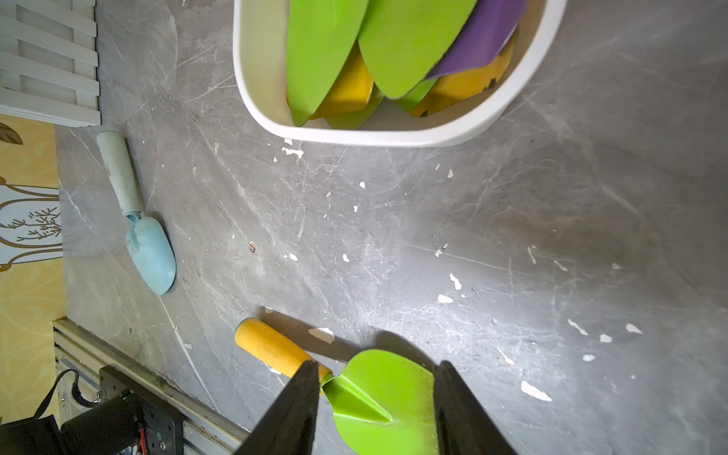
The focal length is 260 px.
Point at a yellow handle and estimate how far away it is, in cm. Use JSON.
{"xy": [271, 348], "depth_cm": 21.1}
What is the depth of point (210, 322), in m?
0.288
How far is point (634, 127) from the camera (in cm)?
12.9
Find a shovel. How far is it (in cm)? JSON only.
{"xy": [148, 243], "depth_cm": 30.2}
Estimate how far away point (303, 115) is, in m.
0.155
